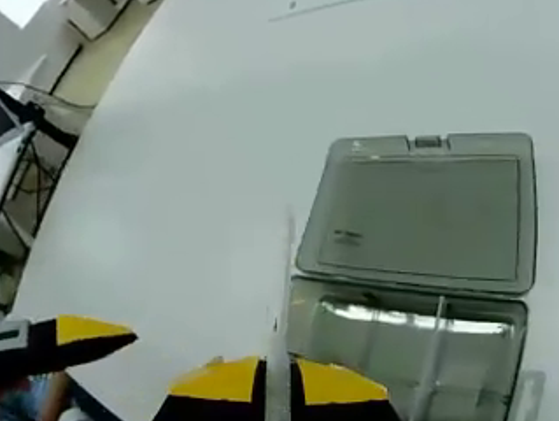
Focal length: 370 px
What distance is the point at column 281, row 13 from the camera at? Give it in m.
The depth is 0.497 meters.

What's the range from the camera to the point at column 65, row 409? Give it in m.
Its depth is about 0.659 meters.

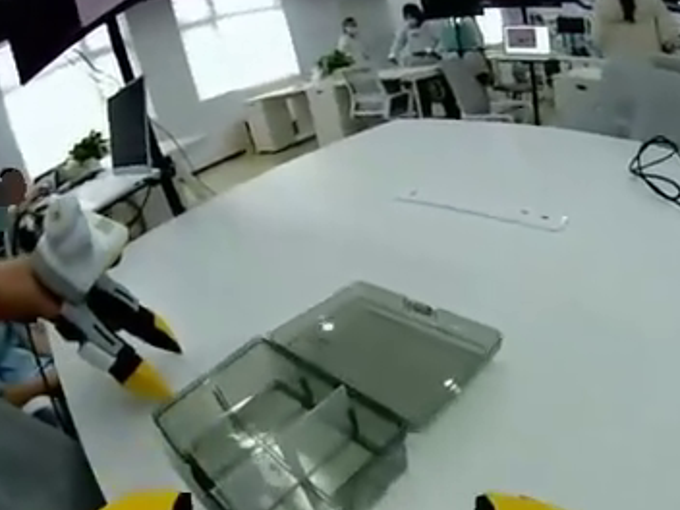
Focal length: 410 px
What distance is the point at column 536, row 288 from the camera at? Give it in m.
The depth is 0.386 meters.

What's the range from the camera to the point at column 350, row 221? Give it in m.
Its depth is about 0.625 meters.

